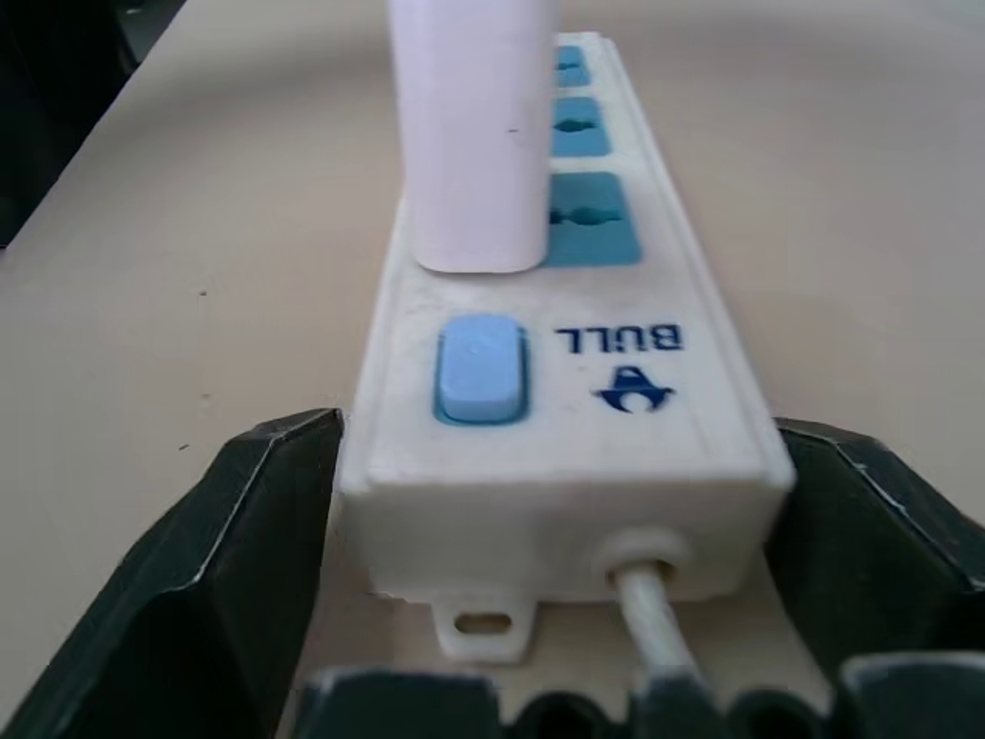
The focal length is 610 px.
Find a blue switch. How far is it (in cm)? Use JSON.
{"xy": [479, 371], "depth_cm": 8.3}
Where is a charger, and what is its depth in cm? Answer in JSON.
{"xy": [470, 139], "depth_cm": 8.9}
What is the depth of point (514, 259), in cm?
9.9
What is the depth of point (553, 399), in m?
0.083
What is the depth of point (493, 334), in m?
0.087
